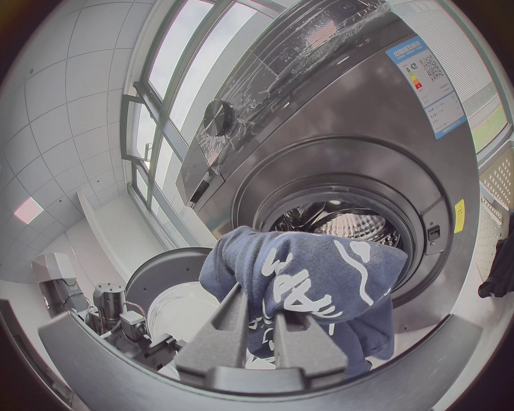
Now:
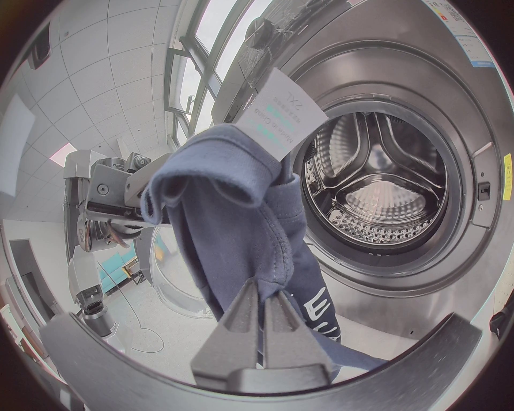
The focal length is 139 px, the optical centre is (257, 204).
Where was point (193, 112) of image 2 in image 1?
[152, 159]
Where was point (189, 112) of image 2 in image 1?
[147, 159]
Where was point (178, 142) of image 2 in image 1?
[139, 189]
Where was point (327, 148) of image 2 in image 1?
hidden
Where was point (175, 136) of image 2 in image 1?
[135, 184]
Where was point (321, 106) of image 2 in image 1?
[287, 196]
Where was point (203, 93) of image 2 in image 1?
[160, 140]
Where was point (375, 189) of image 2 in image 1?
[339, 221]
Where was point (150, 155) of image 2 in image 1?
[112, 206]
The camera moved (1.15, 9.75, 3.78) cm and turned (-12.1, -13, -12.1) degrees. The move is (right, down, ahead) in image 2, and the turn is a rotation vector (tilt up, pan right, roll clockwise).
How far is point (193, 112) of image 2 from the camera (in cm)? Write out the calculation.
In image 1: (152, 159)
Lens distortion: too large to triangulate
Depth by eye ≈ 199.4 cm
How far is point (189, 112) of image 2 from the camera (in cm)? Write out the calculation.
In image 1: (147, 159)
Lens distortion: too large to triangulate
Depth by eye ≈ 209.6 cm
